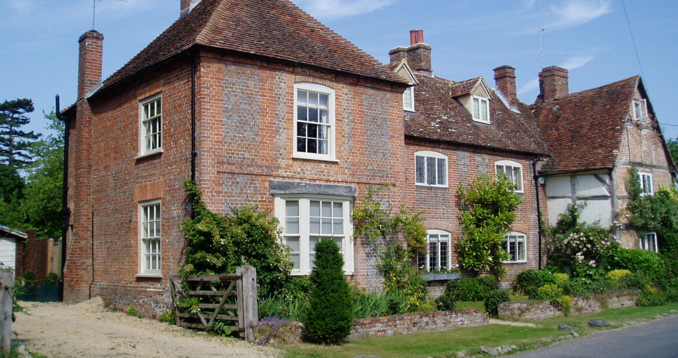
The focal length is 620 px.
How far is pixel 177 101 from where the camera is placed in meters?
16.3

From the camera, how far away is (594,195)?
2581cm

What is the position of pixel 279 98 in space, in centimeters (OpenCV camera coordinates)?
(-162, -217, 1667)

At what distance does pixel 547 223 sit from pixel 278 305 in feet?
52.9

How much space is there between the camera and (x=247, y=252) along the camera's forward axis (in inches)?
592

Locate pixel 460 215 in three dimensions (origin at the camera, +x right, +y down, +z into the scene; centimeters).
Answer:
(460, 138, 2347)

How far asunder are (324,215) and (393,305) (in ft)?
9.97

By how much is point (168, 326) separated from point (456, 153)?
13.0 meters

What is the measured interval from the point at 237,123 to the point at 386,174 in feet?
16.4

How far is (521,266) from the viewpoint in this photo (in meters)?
25.2

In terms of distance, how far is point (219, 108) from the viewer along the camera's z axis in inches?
614

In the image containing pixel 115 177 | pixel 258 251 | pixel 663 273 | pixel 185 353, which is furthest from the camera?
pixel 663 273

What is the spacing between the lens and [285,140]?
16.6 metres

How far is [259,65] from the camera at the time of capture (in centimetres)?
1638

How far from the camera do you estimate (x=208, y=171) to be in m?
15.2

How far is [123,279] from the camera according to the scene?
1752 centimetres

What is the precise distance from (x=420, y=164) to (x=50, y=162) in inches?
1126

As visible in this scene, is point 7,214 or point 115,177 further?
point 7,214

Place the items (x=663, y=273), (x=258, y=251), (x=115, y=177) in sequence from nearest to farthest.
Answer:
(x=258, y=251), (x=115, y=177), (x=663, y=273)

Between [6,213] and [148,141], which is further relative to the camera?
[6,213]

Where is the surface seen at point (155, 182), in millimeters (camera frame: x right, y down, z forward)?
(-4974, 94, 16734)

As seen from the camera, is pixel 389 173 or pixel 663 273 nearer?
pixel 389 173

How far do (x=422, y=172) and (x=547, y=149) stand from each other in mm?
8373
